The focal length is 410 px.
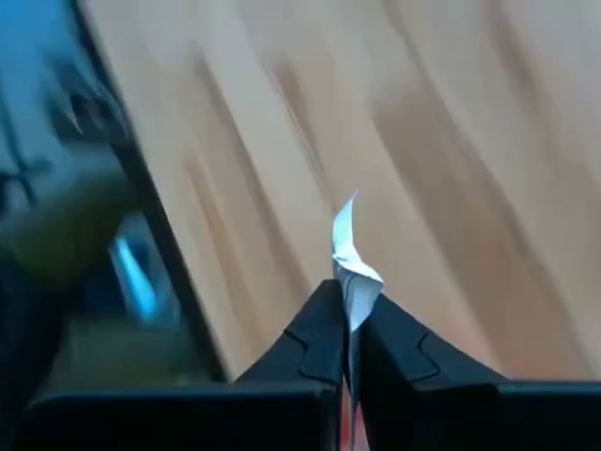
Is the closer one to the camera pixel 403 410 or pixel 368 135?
pixel 403 410

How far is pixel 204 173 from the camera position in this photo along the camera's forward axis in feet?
1.041

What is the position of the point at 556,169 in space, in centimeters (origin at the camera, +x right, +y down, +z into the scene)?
(13.2, -2.9, 20.5)

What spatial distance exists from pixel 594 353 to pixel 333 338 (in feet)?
0.644

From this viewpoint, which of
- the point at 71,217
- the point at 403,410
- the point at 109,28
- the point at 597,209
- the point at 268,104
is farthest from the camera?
the point at 71,217

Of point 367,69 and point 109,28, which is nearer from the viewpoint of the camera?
point 367,69

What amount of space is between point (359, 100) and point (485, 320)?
0.150 metres

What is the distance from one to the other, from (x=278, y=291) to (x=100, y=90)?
0.239m

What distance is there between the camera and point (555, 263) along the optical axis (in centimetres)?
20.7

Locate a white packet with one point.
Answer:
(346,256)

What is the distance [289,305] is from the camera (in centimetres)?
28.5

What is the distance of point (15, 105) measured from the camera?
5.982ft

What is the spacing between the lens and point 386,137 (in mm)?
248

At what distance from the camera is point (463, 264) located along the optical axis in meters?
0.229

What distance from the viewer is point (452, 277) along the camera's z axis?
0.232 m

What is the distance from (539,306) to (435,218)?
7.1cm

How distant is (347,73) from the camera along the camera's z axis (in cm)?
25.8

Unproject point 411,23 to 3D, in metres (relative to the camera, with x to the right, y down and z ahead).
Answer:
(0.065, -0.119, 0.237)
